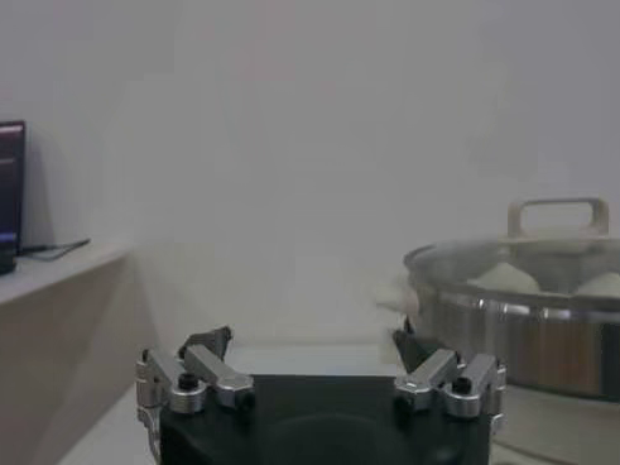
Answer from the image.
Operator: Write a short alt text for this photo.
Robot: Robot gripper beside a lidded pot
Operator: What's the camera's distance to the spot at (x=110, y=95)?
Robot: 78.6cm.
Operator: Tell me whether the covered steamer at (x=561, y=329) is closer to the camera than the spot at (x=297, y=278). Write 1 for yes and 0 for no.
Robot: 1
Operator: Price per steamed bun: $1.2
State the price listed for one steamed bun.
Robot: $1.2
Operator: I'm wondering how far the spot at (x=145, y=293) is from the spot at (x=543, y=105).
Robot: 80.5cm.
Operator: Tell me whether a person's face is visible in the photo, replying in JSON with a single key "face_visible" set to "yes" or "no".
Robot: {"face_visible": "no"}
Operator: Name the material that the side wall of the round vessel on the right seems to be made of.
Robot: Shiny metal, likely stainless steel
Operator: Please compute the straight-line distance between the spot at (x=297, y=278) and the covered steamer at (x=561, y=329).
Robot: 53.4cm.
